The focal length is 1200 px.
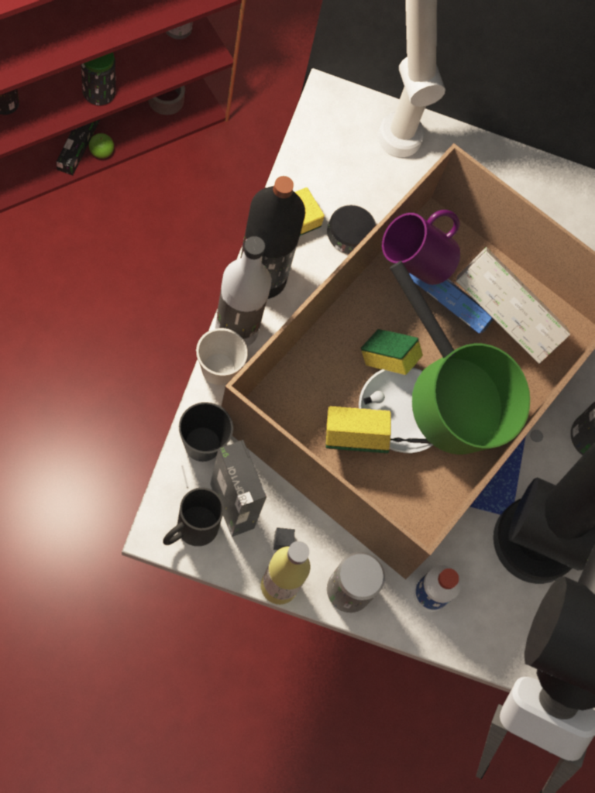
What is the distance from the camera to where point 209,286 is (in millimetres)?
3024

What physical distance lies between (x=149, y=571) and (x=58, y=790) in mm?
508

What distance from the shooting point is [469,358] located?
2010 millimetres

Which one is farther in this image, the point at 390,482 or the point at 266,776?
the point at 266,776

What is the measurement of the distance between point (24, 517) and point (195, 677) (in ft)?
1.755

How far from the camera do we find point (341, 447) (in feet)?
6.333

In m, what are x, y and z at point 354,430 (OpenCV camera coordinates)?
(0.091, 0.054, 1.913)

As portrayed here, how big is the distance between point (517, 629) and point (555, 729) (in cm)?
53.6

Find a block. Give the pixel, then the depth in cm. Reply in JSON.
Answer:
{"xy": [283, 537], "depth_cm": 190.8}

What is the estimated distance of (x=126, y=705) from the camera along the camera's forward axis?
2635 millimetres

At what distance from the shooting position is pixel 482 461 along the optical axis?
6.657 ft

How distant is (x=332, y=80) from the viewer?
226.7 centimetres

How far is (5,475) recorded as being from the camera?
9.126ft

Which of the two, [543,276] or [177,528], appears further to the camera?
[543,276]

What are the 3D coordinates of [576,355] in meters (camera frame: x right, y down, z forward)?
(0.493, -0.072, 2.125)

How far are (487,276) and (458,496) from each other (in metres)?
0.370

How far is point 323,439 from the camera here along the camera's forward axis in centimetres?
200.4

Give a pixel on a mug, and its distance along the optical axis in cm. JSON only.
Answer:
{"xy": [198, 515], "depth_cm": 192.8}

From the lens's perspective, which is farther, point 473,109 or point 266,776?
point 266,776
